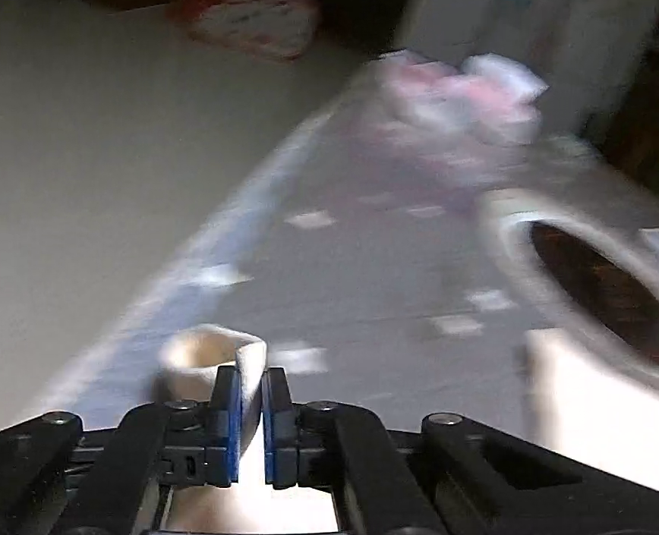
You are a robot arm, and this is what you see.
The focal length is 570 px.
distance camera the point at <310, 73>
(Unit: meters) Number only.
3.384
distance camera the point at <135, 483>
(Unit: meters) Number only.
0.072
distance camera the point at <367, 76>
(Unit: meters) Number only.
0.857
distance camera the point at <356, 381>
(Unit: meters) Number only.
0.279
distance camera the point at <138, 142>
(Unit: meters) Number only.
1.862
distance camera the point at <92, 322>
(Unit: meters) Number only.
1.130
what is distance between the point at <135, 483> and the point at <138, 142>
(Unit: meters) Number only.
1.957
